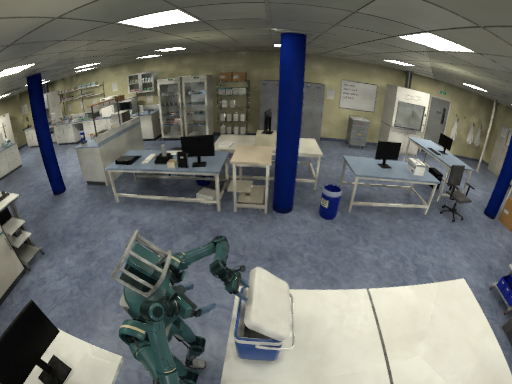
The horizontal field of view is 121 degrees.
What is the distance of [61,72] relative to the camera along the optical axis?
437.2 cm

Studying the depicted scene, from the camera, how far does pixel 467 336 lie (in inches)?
42.62

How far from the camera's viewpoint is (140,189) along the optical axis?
440.0 centimetres

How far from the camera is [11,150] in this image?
5032mm

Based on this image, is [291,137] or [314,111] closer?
[291,137]

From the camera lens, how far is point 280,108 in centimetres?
308.3

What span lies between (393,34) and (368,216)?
286.1 cm

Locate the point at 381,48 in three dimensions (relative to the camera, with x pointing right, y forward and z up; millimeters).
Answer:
(1815, 2750, 2075)

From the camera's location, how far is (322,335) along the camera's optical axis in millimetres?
1325

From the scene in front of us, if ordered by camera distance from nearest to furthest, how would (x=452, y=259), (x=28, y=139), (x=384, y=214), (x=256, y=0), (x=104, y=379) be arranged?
(x=104, y=379) → (x=256, y=0) → (x=452, y=259) → (x=384, y=214) → (x=28, y=139)

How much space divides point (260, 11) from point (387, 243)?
10.840ft

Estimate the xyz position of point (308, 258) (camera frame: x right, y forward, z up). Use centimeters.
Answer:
(66.4, 293.9, -84.1)

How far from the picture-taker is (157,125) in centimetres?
718.7

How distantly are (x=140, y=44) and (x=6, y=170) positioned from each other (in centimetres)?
686.4

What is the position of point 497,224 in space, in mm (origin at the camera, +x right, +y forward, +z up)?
(5255, 3362, -707)

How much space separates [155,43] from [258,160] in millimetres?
2540

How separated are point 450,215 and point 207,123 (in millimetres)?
6566

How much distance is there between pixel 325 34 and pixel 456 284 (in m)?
3.055

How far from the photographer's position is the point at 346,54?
15.394 ft

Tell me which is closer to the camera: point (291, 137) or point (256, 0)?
point (256, 0)

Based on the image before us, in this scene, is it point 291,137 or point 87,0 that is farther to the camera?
point 291,137

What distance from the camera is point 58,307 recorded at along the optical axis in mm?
1928

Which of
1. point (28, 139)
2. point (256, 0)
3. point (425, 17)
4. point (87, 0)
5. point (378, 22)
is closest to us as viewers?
point (87, 0)
